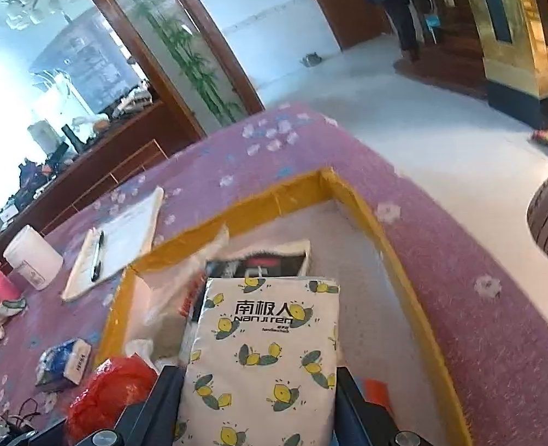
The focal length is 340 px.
**How far is the surface at (251, 21) from me, looking through this camera?
a. 383 cm b. 815 cm**
a

**What is the depth value of the tissue pack at (264, 374)?
a. 5 cm b. 2 cm c. 10 cm**
c

**Report the depth value at the surface at (477, 173).
a. 207 cm b. 317 cm c. 487 cm d. 134 cm**
d

**Check which of the surface at (364, 41) and the surface at (453, 350) is farther from the camera.
a. the surface at (453, 350) b. the surface at (364, 41)**
b

